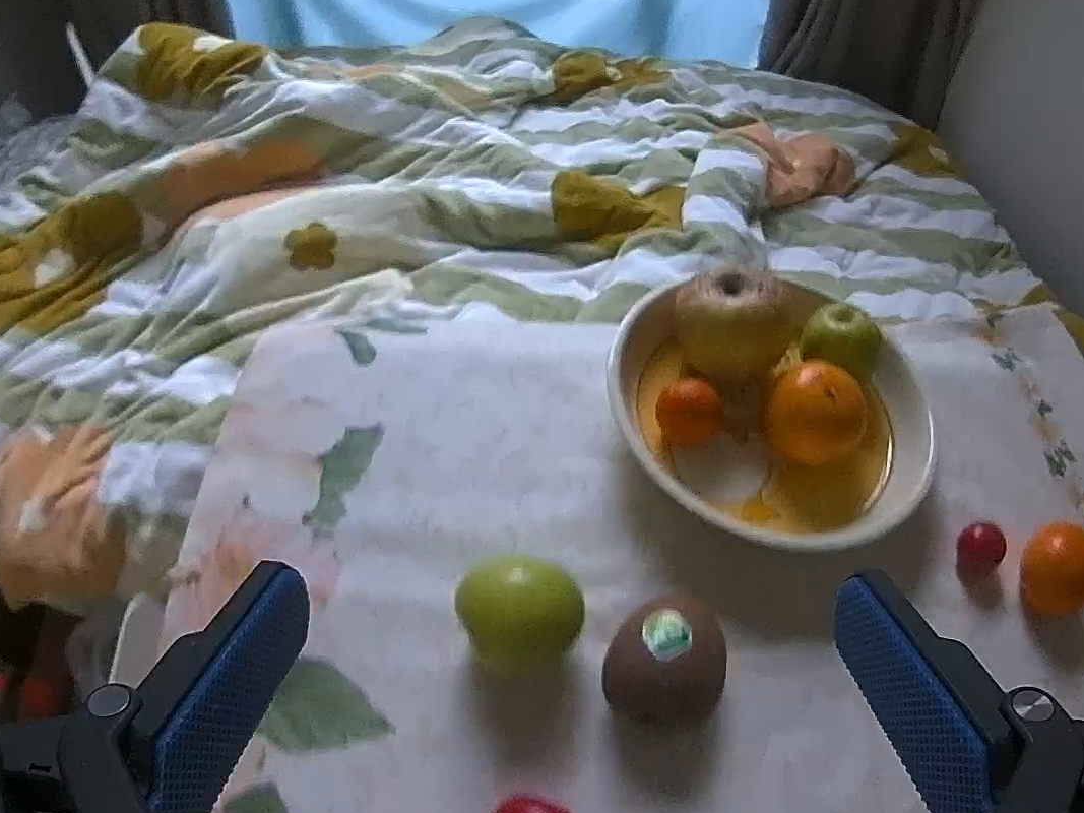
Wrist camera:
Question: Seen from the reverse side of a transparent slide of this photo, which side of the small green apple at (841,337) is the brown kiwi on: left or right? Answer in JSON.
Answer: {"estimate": "right"}

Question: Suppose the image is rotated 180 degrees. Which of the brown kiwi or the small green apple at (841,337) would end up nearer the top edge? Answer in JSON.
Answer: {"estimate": "the brown kiwi"}

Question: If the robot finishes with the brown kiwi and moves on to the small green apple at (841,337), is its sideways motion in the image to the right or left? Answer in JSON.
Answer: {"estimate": "right"}

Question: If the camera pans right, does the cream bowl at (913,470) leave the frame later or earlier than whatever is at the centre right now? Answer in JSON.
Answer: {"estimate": "later"}

